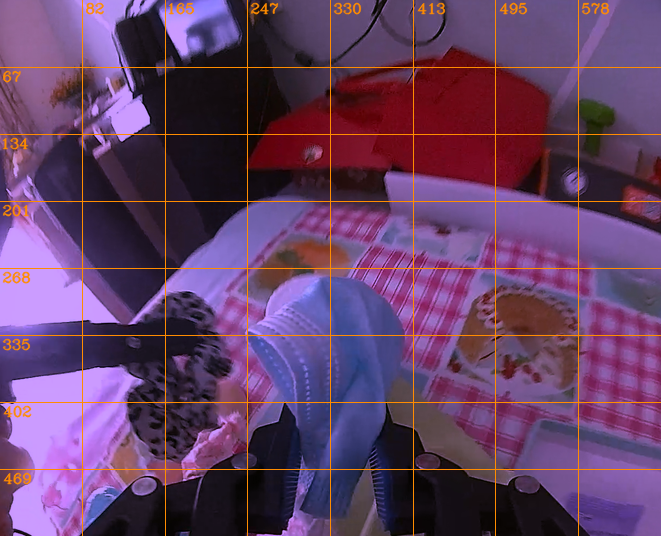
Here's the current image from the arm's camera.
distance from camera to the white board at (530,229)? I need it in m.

The depth is 0.347 meters.

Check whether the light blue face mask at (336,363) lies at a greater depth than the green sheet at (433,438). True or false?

false

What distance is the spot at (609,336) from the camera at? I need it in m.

Roughly 0.214 meters from the viewpoint.

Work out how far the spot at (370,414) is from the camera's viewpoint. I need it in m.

Maybe 0.085 meters.

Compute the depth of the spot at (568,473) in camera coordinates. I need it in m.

Around 0.151 meters.

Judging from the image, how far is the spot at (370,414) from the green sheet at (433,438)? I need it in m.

Roughly 0.149 meters in a straight line.

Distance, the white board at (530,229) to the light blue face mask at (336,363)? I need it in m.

I'd say 0.361 meters.

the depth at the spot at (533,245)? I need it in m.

About 0.316 meters.

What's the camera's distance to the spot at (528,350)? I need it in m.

I'd estimate 0.235 meters.

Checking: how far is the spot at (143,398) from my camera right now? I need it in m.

0.136 meters or so.

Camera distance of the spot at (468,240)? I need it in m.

Close to 0.343 meters.

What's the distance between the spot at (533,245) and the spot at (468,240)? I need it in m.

The distance is about 0.076 meters.

